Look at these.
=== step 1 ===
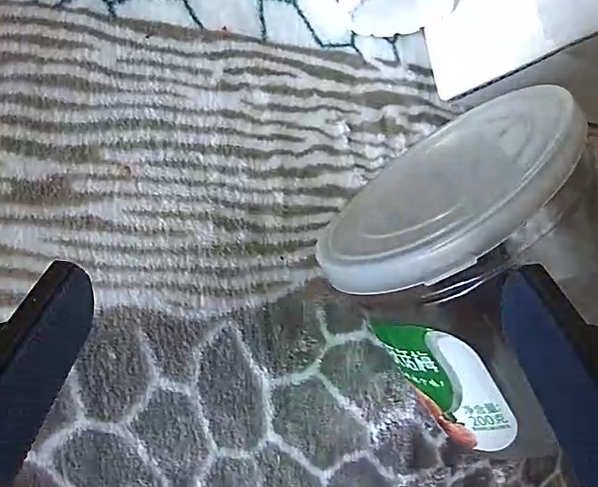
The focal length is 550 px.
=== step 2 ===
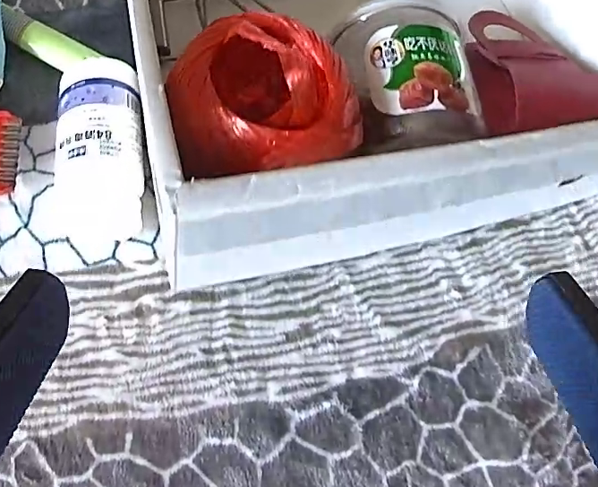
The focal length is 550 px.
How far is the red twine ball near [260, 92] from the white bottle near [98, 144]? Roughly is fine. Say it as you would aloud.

Nine centimetres

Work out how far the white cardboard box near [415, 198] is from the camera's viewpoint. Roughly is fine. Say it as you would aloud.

Twenty-five centimetres

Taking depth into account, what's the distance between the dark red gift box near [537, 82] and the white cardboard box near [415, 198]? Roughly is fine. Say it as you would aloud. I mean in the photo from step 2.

Thirteen centimetres

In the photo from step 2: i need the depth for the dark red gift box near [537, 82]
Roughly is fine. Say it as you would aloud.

Thirty centimetres

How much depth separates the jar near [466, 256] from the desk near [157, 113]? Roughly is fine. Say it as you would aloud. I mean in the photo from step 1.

Three centimetres

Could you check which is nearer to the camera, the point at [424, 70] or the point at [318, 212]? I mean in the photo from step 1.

The point at [318, 212]

